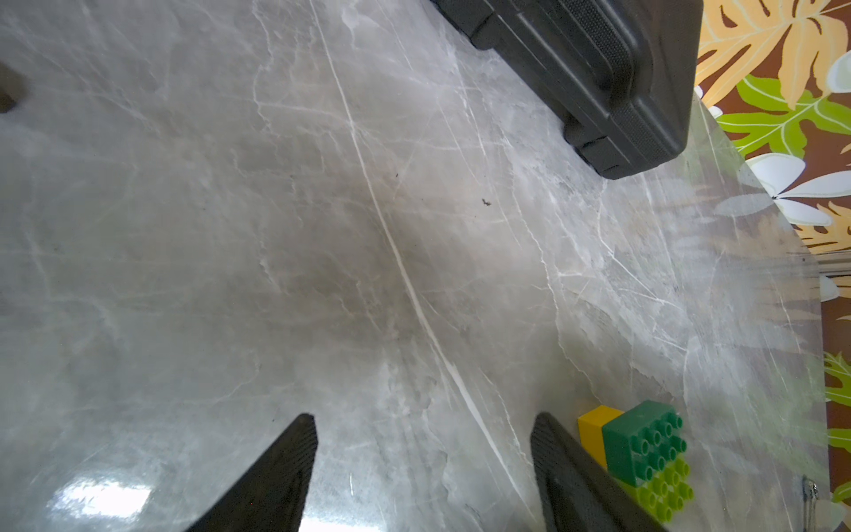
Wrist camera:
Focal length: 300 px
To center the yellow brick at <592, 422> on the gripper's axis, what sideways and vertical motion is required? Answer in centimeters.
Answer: right 12.6 cm, down 11.2 cm
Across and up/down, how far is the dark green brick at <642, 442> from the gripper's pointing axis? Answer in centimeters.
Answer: right 14.9 cm, down 10.5 cm
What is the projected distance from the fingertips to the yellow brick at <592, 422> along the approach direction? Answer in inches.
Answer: 3.4 in
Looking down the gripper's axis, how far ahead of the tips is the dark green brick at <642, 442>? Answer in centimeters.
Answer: 6.7 cm
